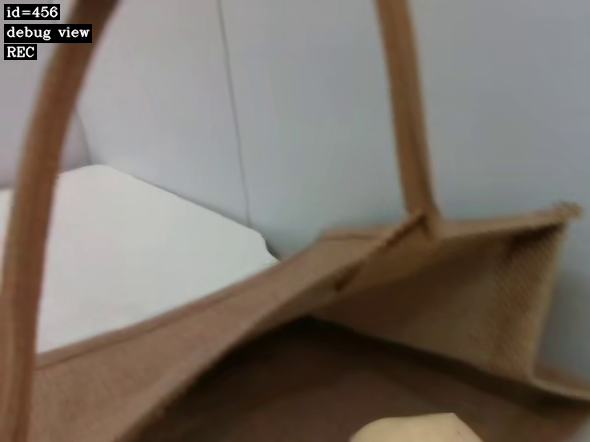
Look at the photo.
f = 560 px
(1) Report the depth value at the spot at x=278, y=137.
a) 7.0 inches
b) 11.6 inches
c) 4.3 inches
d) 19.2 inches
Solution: d)
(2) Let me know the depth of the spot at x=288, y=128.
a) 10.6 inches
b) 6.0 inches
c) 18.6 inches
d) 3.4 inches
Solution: c)
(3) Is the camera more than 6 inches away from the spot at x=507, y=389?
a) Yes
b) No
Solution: a)
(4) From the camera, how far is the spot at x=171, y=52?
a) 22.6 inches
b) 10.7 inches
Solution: a)
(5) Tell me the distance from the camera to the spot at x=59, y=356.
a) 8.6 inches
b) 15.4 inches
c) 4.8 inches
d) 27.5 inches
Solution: b)
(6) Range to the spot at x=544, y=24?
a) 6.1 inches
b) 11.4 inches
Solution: b)
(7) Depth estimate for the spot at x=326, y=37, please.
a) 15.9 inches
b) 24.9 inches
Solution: a)
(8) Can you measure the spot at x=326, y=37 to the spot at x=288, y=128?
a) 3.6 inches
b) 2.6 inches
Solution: a)
